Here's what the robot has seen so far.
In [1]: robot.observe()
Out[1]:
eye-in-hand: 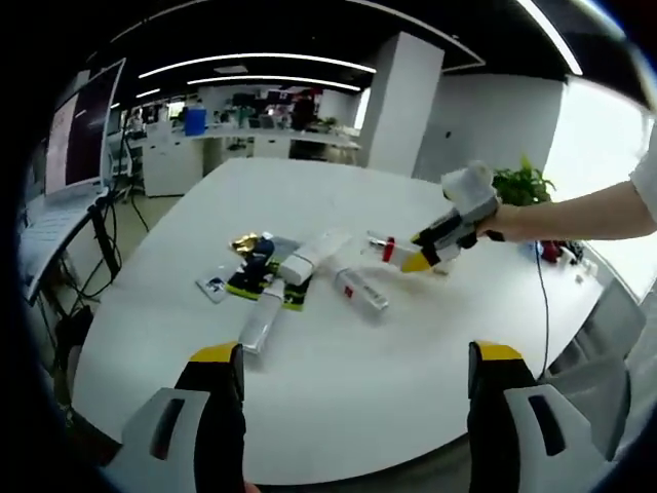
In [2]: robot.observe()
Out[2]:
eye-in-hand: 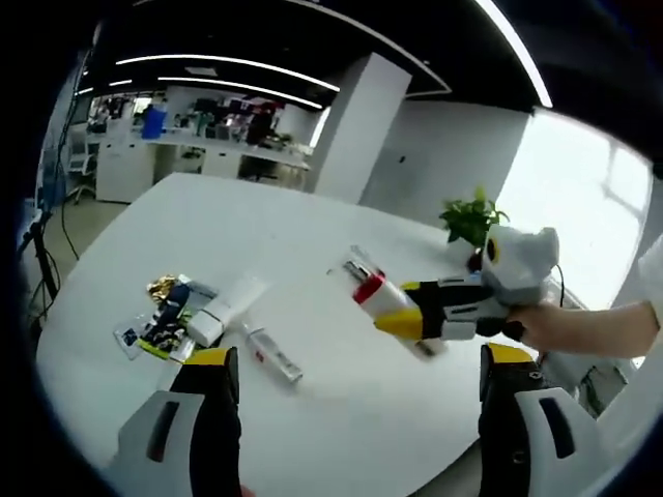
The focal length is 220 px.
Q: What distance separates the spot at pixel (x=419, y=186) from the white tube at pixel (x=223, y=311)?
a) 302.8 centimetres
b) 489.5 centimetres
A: a
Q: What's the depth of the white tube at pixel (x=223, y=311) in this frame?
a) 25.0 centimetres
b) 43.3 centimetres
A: a
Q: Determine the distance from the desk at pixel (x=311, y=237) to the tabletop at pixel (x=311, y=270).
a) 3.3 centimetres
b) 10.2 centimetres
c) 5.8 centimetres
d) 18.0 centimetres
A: d
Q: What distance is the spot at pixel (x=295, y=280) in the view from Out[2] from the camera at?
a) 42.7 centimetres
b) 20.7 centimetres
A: a
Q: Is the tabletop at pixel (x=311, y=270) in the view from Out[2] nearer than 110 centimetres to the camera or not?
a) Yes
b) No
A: a
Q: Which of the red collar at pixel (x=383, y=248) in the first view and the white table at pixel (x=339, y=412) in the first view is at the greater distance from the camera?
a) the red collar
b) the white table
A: a
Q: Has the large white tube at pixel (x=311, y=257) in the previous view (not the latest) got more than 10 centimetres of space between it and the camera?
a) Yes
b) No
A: a
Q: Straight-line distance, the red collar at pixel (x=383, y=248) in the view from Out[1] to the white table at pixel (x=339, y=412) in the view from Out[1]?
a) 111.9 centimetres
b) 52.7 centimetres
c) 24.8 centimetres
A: c
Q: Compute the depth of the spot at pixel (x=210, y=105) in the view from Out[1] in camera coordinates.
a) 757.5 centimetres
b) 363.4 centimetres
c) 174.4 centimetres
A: b
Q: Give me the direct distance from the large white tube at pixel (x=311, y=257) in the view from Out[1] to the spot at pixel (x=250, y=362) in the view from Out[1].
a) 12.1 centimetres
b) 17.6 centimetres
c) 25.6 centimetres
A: b
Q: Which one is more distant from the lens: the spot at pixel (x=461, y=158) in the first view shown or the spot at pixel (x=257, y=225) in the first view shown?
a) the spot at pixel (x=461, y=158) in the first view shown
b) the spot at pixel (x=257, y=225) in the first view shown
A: a
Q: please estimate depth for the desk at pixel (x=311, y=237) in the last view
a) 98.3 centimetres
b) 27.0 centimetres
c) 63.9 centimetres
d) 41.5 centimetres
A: c
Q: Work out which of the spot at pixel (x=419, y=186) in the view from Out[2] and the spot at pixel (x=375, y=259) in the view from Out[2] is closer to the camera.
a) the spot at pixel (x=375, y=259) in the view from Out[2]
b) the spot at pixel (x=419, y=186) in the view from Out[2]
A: a
